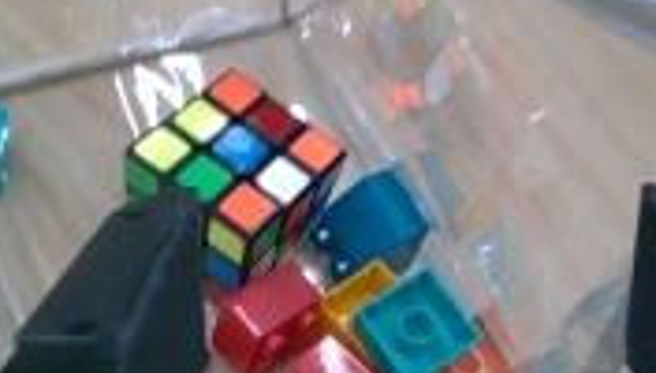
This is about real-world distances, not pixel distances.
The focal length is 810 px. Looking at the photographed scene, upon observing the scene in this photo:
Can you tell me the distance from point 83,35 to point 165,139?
128 mm

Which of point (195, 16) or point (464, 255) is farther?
point (195, 16)

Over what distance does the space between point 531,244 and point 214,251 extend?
0.15 m

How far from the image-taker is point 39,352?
6.7 centimetres

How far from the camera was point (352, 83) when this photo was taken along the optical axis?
0.40 metres

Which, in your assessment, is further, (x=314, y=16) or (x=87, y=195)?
(x=314, y=16)

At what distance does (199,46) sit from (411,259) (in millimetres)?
147

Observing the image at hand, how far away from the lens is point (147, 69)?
375mm

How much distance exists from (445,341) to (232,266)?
7.7 cm

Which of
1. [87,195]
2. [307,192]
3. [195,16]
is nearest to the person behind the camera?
[307,192]

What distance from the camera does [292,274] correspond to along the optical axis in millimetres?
287

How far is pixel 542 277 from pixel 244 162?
0.15 meters

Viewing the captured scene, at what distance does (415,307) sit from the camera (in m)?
0.28

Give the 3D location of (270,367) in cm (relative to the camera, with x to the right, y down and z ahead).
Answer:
(-2.1, 6.6, 29.6)

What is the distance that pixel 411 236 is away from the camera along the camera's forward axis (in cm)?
31.3

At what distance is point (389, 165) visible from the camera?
370 millimetres

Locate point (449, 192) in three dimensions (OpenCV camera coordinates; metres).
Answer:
(0.055, 0.003, 0.368)

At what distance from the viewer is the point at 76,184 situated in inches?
13.03

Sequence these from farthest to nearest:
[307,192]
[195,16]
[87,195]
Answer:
1. [195,16]
2. [87,195]
3. [307,192]

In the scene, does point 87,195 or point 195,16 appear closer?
point 87,195

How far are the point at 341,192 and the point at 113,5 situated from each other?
0.15 meters

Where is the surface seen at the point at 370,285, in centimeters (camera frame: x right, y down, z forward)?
(1.6, 3.7, 30.7)

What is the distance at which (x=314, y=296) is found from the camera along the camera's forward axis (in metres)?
0.28
